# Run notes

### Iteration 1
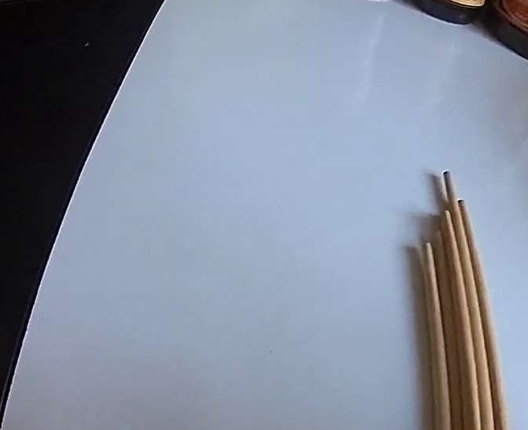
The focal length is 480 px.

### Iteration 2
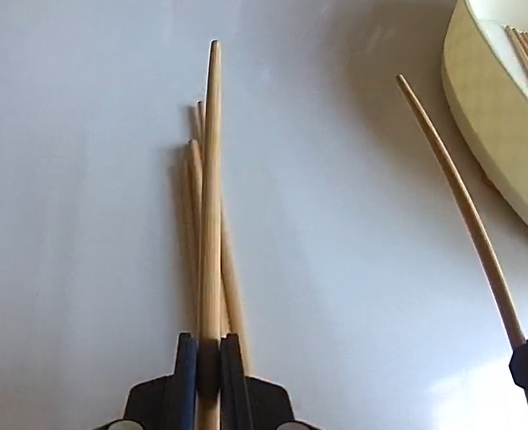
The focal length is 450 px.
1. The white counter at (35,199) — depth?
21.3 cm.
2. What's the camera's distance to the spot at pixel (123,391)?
17.8 cm.
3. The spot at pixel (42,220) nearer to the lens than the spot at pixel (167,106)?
Yes.
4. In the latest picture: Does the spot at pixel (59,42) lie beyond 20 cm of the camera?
Yes.
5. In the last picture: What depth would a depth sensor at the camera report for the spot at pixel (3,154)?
22.2 cm.
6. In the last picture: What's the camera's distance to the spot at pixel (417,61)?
34.2 cm.
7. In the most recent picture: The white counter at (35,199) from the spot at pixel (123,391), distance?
11.2 cm.
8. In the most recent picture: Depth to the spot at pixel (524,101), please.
22.0 cm.
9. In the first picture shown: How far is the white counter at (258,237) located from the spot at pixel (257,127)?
7.7 cm.
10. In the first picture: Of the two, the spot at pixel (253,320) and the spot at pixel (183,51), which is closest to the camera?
The spot at pixel (253,320).
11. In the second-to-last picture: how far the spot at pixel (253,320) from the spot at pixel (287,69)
18.3 cm.
